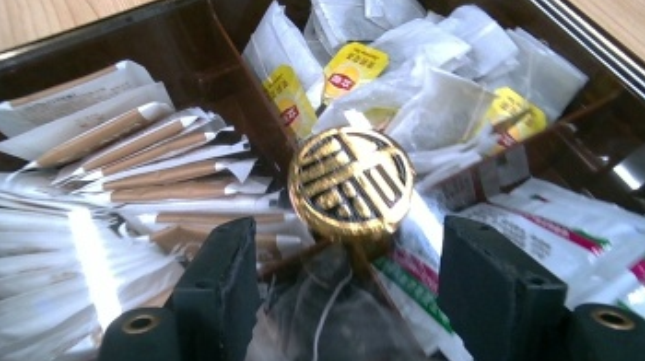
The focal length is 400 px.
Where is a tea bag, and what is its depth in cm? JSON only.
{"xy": [17, 115], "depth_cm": 15.9}
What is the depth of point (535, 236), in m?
0.145
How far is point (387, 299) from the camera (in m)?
0.119
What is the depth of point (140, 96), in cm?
16.5
